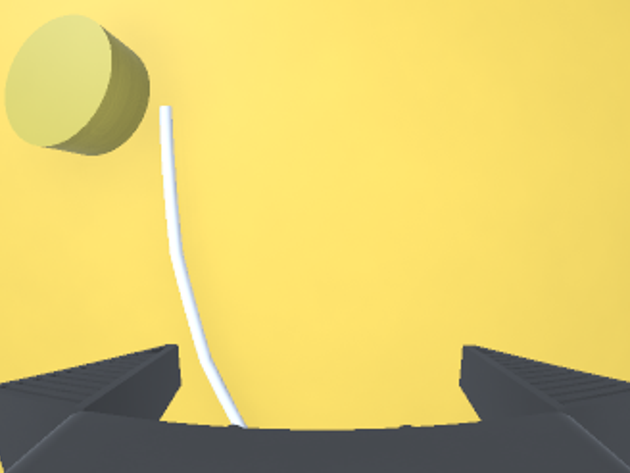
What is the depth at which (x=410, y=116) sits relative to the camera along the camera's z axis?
194 mm

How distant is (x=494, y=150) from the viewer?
0.636 feet

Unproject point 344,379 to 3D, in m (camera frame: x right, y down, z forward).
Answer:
(0.015, 0.072, 0.203)

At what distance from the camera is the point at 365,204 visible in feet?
0.647

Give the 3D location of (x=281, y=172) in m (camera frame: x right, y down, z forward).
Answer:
(-0.016, -0.030, 0.197)

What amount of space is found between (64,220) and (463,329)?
0.218 m

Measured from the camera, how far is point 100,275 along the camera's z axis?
20.2 centimetres

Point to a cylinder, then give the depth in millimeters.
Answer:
(75, 89), 153 millimeters

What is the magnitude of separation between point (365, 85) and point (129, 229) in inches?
5.39

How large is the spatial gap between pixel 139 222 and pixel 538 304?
0.211 m

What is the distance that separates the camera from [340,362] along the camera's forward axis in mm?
203

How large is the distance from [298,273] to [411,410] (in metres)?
0.094

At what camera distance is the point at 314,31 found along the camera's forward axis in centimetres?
19.1

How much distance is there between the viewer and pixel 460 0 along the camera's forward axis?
0.188 metres

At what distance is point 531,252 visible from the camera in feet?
0.647
